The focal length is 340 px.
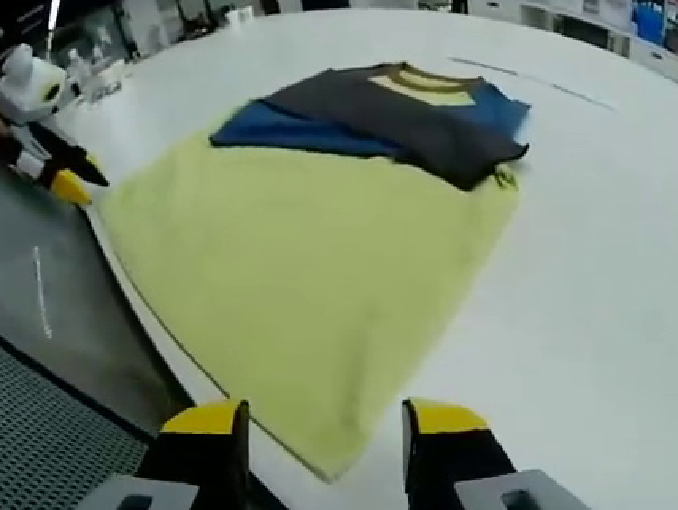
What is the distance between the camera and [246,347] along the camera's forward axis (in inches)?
6.88

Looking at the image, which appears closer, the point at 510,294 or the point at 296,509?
the point at 296,509

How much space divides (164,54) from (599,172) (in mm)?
1648

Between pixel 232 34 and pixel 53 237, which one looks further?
pixel 232 34

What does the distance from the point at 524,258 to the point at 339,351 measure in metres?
0.13

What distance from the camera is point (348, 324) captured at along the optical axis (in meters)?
0.18

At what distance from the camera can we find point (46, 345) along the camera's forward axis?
0.637ft

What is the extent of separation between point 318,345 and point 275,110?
0.30m

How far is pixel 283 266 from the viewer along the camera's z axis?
211 mm

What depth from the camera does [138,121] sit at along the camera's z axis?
1.649ft

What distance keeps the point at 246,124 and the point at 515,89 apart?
355 mm

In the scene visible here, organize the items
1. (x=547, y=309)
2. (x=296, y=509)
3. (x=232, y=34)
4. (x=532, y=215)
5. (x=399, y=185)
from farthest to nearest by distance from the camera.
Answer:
(x=232, y=34) → (x=399, y=185) → (x=532, y=215) → (x=547, y=309) → (x=296, y=509)

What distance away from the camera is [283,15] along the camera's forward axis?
125.5 centimetres

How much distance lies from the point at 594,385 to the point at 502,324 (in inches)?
2.54

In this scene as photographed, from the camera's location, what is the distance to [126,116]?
55.8cm

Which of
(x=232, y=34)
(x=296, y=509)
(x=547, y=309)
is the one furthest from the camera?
(x=232, y=34)

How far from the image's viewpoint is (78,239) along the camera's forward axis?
292 mm

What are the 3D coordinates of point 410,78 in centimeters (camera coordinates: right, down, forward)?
(9.9, -23.9, 40.5)

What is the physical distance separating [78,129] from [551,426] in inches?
40.20

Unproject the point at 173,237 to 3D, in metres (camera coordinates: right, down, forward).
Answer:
(-0.133, -0.014, 0.248)

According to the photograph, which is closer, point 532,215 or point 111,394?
point 111,394

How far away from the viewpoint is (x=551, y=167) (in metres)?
0.25

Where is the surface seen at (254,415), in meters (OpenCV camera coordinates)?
(-0.041, 0.078, 0.148)
